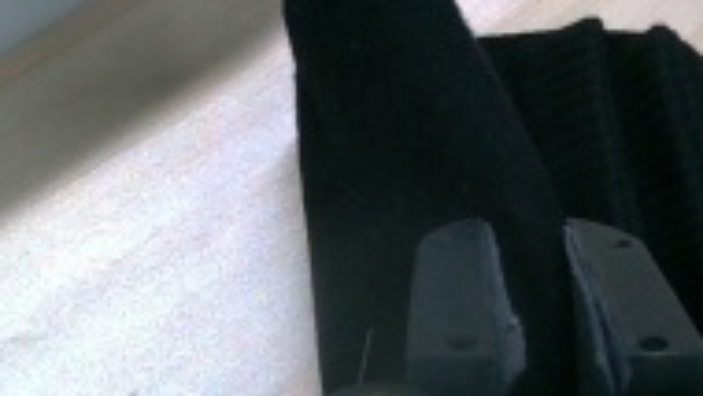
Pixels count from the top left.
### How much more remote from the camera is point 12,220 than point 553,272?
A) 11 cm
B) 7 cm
B

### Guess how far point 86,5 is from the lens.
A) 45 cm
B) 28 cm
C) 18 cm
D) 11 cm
C

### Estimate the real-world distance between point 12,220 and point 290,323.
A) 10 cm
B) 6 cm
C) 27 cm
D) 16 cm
B

